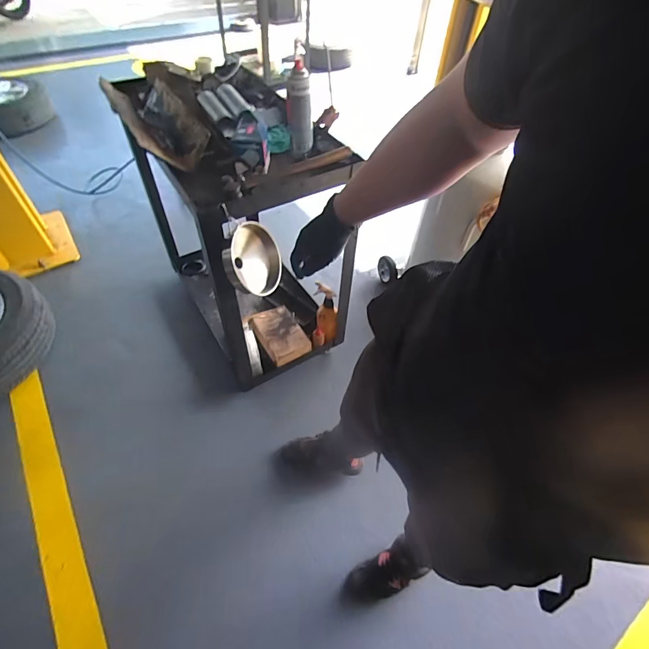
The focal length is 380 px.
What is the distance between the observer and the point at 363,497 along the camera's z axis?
1.222 meters

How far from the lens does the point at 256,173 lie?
0.971 meters

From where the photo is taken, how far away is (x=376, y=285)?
5.929 feet

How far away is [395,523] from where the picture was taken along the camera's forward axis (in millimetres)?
1171

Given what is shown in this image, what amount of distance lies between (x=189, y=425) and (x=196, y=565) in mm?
481

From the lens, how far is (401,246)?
6.190 ft

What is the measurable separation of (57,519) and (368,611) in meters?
0.976

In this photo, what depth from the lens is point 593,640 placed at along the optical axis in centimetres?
97.4

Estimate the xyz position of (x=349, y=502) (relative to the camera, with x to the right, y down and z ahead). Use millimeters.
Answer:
(82, 580, 1223)

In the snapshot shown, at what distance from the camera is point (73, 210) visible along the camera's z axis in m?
2.065

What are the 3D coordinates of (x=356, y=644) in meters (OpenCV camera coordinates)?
(0.088, 0.889, 1.044)

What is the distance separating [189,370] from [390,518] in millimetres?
935

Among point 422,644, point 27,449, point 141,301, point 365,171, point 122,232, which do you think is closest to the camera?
point 365,171

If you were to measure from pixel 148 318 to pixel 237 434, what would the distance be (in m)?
0.593

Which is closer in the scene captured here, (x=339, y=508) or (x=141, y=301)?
(x=339, y=508)

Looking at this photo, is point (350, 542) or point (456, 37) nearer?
point (350, 542)

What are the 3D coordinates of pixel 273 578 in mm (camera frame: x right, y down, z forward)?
(-156, 775, 1147)

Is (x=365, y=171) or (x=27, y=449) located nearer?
(x=365, y=171)

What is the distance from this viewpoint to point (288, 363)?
4.705ft

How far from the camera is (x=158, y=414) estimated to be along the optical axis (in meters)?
1.433

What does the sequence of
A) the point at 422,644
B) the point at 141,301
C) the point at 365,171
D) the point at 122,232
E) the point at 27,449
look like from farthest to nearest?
the point at 122,232 → the point at 141,301 → the point at 27,449 → the point at 422,644 → the point at 365,171

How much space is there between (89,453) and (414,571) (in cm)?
111.6

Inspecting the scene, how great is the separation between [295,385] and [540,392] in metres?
1.217
